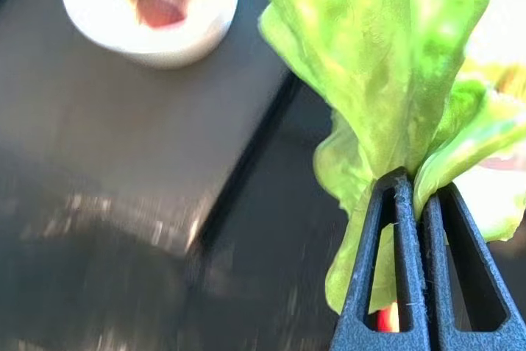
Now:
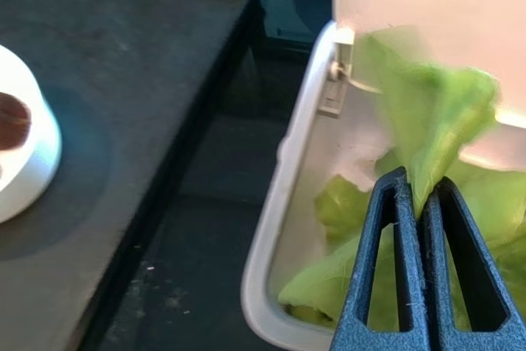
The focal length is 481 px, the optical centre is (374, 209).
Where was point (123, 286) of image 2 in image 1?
[278, 120]
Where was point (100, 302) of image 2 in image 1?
[261, 130]
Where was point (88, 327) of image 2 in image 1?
[251, 147]
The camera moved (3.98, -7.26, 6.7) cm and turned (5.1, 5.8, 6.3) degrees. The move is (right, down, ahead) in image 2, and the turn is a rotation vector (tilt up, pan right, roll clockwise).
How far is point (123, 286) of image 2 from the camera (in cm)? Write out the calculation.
Same point in image 1: (278, 120)
Lens distortion: small
With the camera's turn undone = (278, 120) rotated by (-5.1, -5.8, -6.3) degrees = (221, 176)
Disparity in y = 176 - 286 = -110 px
Pixels from centre = 176 - 209 = -33 px
Depth = (focal length * move down - pixels from centre * move ahead) / disparity = (481 * (-7.26) - (-33) * 6.7) / (-110) = (-3492.06 - (-221.1)) / (-110) = -3270.96 / (-110) = 29.7 cm
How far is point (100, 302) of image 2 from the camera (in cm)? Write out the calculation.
Same point in image 1: (261, 130)
Lens distortion: small
With the camera's turn undone = (261, 130) rotated by (-5.1, -5.8, -6.3) degrees = (204, 187)
Disparity in y = 187 - 302 = -115 px
Pixels from centre = 187 - 209 = -22 px
Depth = (focal length * move down - pixels from centre * move ahead) / disparity = (481 * (-7.26) - (-22) * 6.7) / (-115) = (-3492.06 - (-147.4)) / (-115) = -3344.66 / (-115) = 29.1 cm
